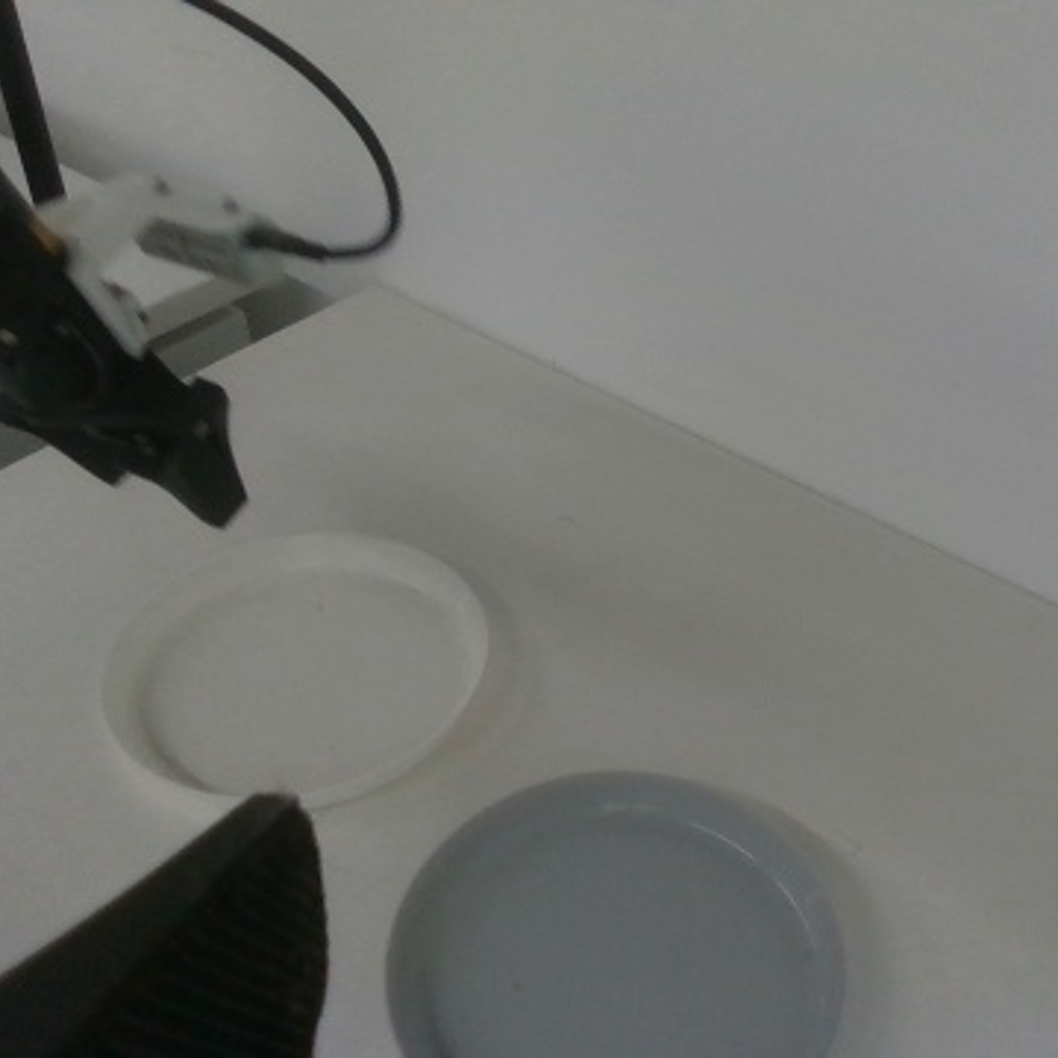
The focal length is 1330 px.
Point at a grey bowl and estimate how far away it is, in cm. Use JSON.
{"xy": [618, 941], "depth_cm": 55.6}
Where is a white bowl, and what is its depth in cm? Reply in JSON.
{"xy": [298, 674], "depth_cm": 67.5}
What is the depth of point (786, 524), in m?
0.763
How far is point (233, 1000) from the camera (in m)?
0.094
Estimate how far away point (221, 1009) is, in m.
0.092
